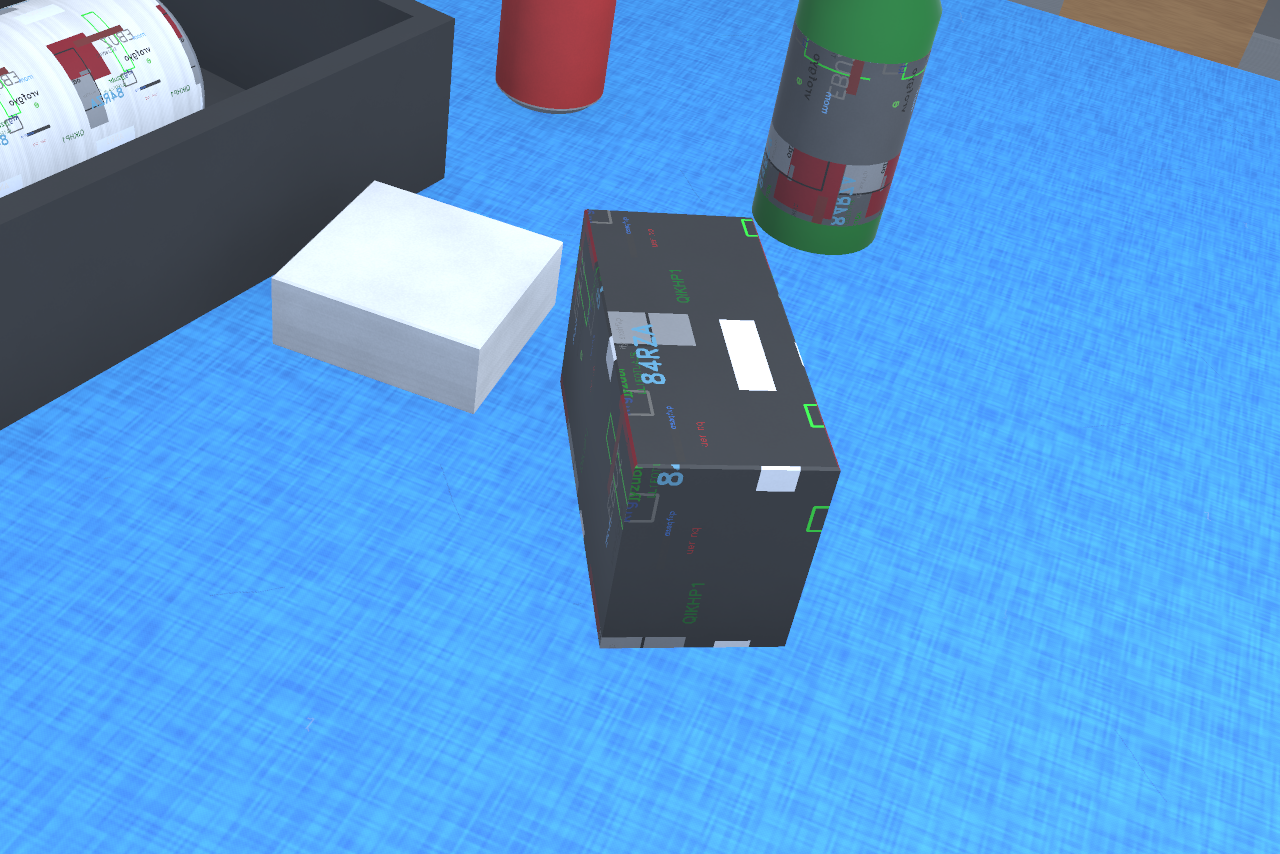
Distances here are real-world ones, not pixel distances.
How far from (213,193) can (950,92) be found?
1.385 feet

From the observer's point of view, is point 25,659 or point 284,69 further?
point 284,69

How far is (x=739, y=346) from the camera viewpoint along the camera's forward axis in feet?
1.450

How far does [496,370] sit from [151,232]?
0.419 feet

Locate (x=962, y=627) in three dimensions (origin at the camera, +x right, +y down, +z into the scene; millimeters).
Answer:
(106, 66, 473)

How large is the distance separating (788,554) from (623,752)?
0.075 m

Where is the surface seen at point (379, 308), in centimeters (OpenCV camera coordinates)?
(-9.1, -4.1, 50.6)

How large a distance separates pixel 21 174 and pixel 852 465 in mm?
316

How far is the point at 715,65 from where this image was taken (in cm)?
75.7

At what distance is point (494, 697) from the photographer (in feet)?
1.389

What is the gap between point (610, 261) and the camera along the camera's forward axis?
46.7cm

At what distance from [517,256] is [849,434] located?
14.1 centimetres

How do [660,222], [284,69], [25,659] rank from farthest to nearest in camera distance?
1. [284,69]
2. [660,222]
3. [25,659]

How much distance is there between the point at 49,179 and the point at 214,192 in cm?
6.5

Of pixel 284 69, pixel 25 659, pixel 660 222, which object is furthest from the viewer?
pixel 284 69

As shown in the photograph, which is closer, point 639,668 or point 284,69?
point 639,668

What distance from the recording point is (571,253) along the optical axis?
60.5cm

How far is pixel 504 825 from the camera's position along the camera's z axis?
0.391 m

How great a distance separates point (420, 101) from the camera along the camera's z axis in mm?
593

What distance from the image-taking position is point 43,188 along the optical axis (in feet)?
1.492

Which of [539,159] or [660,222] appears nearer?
[660,222]

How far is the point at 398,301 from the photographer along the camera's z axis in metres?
0.510

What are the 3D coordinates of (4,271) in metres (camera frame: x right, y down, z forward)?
(-0.197, -0.048, 0.447)
